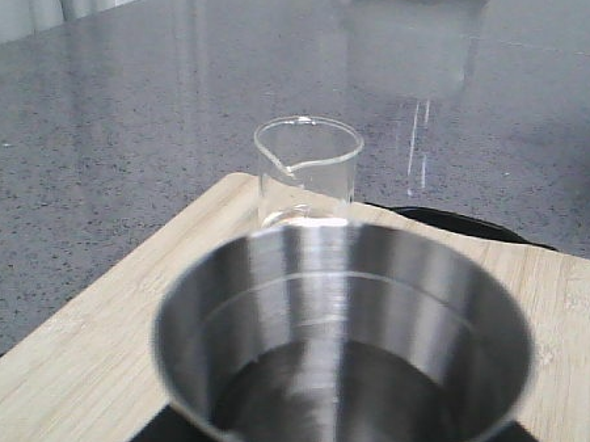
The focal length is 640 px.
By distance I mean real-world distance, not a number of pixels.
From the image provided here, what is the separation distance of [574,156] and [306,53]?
301mm

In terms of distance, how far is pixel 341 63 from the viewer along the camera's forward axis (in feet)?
2.104

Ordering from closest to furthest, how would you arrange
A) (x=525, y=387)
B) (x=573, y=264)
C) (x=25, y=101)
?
1. (x=525, y=387)
2. (x=573, y=264)
3. (x=25, y=101)

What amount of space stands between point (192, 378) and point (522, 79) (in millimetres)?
597

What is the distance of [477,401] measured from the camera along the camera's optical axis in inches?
4.06

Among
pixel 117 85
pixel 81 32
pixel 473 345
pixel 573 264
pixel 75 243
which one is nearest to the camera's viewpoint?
pixel 473 345

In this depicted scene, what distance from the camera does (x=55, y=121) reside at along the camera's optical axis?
48.9 cm

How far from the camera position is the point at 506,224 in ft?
1.272

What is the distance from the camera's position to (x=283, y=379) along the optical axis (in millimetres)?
124

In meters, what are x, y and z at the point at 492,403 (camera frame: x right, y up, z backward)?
(0.030, -0.027, -0.097)

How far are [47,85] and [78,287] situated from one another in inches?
11.27

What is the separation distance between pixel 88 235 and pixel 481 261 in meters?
0.211

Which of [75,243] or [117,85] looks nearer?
[75,243]

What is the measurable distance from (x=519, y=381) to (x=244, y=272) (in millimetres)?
51

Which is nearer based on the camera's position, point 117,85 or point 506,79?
point 117,85

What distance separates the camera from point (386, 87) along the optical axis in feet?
1.930

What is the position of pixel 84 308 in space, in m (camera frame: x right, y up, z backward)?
(-0.089, -0.037, -0.282)

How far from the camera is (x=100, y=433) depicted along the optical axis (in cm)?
22.7

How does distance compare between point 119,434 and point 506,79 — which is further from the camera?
point 506,79

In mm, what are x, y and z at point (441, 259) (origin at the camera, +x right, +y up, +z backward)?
(26, -7, -115)

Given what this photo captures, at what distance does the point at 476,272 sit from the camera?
0.108m

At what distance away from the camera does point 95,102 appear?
52.4 centimetres

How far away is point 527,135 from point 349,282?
0.427 m
